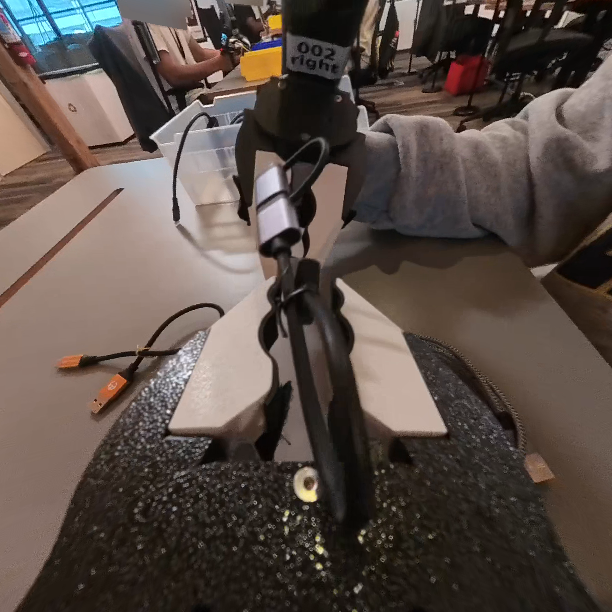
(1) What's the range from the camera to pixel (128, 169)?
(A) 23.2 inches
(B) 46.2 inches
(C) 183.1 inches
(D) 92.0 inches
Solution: A
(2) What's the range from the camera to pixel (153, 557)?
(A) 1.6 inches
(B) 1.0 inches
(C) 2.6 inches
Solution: A
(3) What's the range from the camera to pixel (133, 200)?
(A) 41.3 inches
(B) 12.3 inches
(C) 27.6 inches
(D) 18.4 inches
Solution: D
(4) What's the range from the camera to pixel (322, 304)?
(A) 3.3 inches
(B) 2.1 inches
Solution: A
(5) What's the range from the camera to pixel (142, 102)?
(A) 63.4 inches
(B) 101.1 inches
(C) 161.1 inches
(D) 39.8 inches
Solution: A
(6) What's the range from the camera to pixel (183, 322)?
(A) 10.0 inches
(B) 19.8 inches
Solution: A
